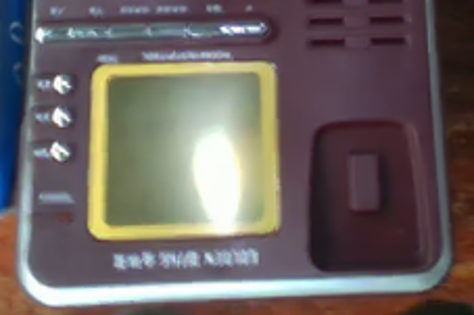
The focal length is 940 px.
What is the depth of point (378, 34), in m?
0.376
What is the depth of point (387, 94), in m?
0.370
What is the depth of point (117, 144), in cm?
36.2
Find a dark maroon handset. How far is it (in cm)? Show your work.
Pixel: (232, 178)
Endpoints: (32, 50), (433, 39)
Span in pixels = sqrt((433 - 32)^2 + (50 - 39)^2) = 401 px
Real span ≈ 15.8 cm
Depth = focal length * real span / span in pixels = 940 * 15.8 / 401 = 37.0 cm
